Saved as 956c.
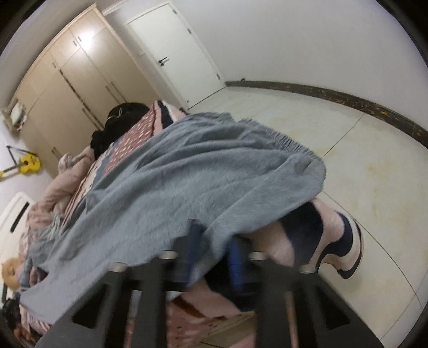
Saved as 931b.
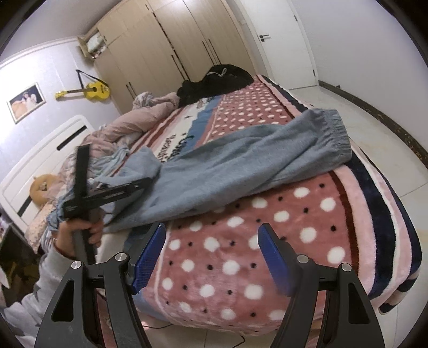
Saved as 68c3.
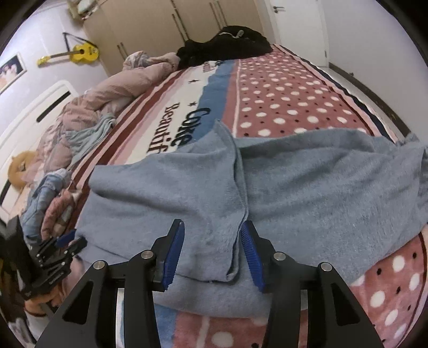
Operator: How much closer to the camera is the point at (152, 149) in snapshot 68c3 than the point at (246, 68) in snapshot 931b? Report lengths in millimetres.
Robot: 1335 mm
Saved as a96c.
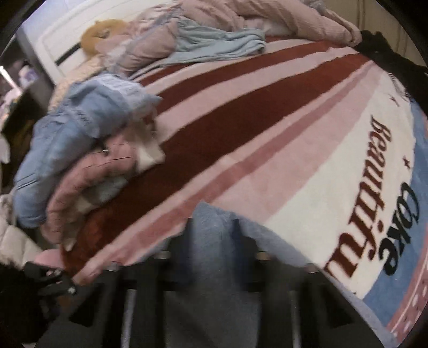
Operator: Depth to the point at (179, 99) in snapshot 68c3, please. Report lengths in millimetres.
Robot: 477 mm
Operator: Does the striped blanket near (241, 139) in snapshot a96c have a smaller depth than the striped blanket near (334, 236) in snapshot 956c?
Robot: nope
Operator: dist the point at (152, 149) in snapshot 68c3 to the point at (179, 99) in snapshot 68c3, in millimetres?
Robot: 248 mm
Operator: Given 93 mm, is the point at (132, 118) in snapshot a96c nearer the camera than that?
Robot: nope
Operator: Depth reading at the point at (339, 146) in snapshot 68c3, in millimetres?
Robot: 144 mm
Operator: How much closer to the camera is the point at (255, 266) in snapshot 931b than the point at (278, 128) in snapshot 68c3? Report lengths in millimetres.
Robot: 76 mm
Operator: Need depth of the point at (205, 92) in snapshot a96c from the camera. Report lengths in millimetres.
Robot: 240 mm
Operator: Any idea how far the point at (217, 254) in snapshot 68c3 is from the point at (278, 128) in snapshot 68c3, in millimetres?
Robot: 207 mm
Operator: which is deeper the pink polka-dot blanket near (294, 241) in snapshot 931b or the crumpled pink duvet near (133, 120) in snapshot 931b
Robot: the crumpled pink duvet
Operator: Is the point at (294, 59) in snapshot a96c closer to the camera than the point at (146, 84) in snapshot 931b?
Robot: yep
